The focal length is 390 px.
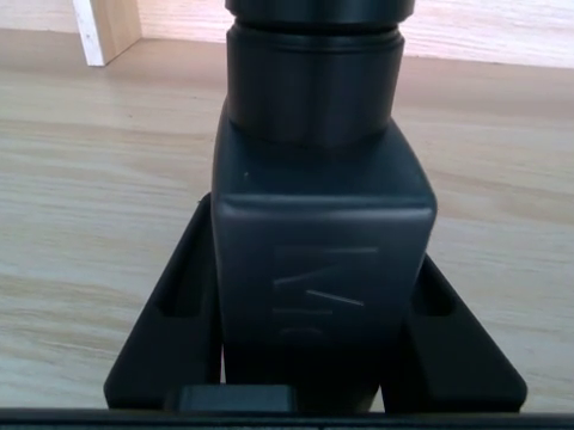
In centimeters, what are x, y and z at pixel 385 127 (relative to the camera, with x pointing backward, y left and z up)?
(-7.6, -1.9, 1.7)

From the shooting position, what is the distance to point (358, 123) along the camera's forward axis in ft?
0.225

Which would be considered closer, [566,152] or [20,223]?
[20,223]

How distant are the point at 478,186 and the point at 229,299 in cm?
22.8

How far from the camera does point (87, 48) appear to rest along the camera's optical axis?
0.374 m

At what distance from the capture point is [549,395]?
150 millimetres

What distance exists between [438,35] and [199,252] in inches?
16.31

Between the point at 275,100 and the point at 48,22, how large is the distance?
53.2cm

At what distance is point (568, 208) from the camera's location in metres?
0.241

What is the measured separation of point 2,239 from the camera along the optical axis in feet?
0.629

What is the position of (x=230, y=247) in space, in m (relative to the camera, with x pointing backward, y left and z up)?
(-0.062, 0.009, -0.005)

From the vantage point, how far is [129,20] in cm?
41.4

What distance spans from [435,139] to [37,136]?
11.52 inches

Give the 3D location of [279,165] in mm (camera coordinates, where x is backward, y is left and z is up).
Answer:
(-65, 2, 8)

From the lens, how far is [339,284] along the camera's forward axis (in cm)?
6.8

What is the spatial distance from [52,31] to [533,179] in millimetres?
534

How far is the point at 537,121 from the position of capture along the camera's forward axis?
33.0cm

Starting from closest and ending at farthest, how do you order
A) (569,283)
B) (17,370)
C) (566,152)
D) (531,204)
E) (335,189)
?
(335,189) < (17,370) < (569,283) < (531,204) < (566,152)

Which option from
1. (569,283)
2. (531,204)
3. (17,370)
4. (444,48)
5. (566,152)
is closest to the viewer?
(17,370)

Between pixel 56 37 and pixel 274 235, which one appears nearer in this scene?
pixel 274 235

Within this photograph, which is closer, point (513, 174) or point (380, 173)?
point (380, 173)

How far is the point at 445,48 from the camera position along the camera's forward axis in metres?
0.424

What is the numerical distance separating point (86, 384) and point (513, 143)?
31.0cm
